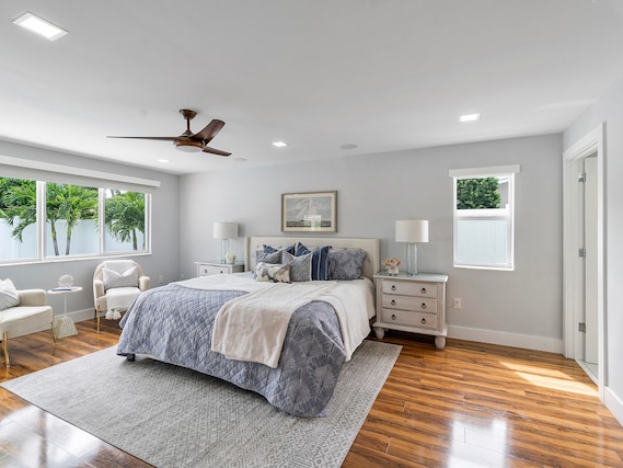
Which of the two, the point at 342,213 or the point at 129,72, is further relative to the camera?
the point at 342,213

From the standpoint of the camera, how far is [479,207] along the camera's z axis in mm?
3883

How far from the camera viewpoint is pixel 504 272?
3.68m

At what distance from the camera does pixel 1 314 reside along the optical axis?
129 inches

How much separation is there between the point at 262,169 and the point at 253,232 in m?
1.06

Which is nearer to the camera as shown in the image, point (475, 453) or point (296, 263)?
point (475, 453)

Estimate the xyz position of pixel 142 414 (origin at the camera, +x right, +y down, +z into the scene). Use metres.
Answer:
(-1.21, 1.30, 2.31)

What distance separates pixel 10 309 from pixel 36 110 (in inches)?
85.6

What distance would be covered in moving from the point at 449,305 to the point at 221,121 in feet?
10.9

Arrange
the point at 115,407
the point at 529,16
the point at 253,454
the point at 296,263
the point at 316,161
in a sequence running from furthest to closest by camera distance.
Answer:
the point at 316,161
the point at 296,263
the point at 115,407
the point at 253,454
the point at 529,16

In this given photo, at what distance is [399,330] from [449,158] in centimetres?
221

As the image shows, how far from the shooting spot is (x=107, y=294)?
4321mm

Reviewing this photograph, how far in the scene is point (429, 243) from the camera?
4.06 m

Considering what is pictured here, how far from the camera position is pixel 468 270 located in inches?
152

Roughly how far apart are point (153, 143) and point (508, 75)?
11.7ft

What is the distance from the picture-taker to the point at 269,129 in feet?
11.1

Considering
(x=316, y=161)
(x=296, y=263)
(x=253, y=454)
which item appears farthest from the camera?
(x=316, y=161)

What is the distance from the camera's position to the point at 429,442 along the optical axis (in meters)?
2.03

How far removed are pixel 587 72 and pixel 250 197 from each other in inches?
171

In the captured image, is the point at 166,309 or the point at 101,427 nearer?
the point at 101,427

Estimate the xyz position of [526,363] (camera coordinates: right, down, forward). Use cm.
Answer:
(215, 129, 320)

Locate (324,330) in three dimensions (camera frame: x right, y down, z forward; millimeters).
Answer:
(102, 749, 2490)

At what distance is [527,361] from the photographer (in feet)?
10.7
